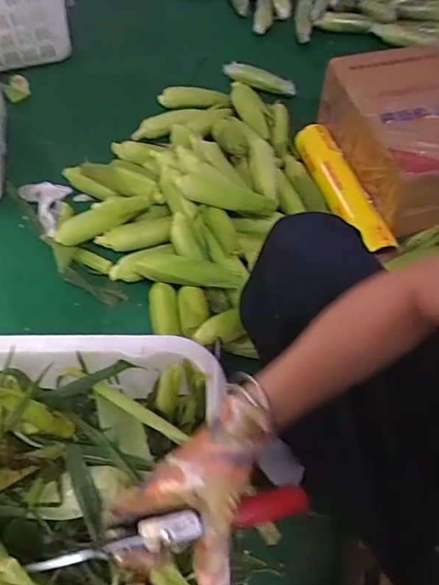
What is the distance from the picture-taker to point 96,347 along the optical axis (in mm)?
588

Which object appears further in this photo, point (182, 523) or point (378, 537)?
point (378, 537)

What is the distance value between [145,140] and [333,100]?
0.50 metres

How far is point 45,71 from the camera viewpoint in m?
1.64

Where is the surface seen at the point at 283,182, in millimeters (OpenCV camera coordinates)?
(157, -271, 1224)

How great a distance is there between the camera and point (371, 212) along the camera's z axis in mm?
1099

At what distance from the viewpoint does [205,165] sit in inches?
44.05

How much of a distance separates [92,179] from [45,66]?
67.8cm

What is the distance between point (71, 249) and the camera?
114.4 centimetres

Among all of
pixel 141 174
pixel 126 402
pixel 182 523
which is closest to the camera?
pixel 182 523

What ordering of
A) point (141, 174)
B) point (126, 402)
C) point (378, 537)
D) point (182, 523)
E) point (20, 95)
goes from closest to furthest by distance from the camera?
point (182, 523) < point (126, 402) < point (378, 537) < point (141, 174) < point (20, 95)

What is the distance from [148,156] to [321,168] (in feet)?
1.41

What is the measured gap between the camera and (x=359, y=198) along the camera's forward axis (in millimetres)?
1128

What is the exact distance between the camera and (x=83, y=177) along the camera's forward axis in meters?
1.23

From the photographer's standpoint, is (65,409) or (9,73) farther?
(9,73)

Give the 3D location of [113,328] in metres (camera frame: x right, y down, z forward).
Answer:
(-0.223, 0.076, 1.045)

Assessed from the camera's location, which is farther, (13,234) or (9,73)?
(9,73)

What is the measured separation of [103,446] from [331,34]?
5.205 feet

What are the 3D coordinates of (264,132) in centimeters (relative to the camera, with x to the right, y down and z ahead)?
(12.4, -44.5, 138.3)

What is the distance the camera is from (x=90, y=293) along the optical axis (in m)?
1.06

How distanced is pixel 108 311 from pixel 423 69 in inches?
36.37

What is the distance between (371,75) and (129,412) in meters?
1.01

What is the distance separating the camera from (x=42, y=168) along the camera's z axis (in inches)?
57.95
